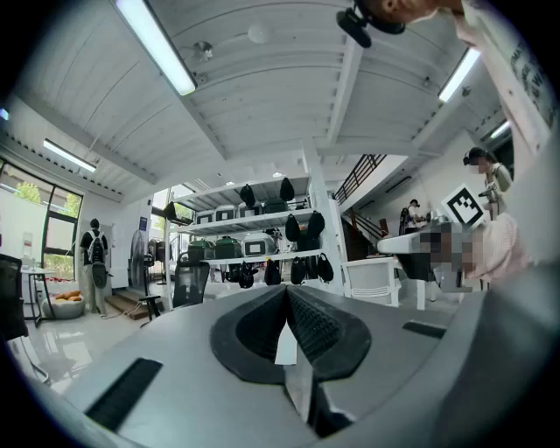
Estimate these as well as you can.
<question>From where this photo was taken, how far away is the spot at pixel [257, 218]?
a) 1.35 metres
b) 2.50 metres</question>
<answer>a)</answer>
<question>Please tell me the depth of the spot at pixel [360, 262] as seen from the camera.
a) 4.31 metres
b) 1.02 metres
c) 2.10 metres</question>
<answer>b)</answer>
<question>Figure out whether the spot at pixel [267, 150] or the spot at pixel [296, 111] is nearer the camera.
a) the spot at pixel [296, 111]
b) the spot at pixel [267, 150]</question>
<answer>a)</answer>
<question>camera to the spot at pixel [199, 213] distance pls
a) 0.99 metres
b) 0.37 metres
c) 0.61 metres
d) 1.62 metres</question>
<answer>d)</answer>
